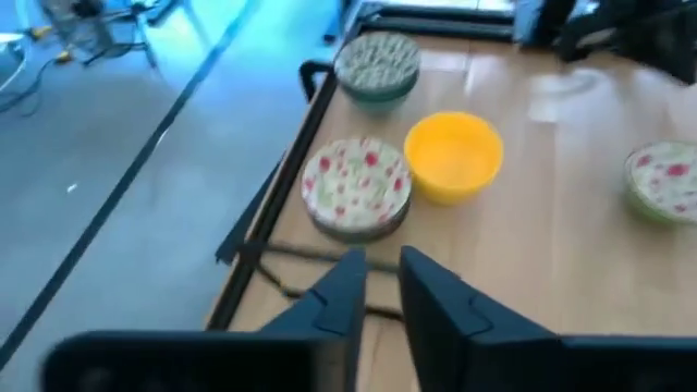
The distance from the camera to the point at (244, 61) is 2.08 meters.
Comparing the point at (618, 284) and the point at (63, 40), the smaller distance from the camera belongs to the point at (618, 284).
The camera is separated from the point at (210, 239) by 1.48 meters.
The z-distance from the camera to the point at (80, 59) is 2.33 meters.
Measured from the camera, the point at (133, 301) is 1.38 meters away.
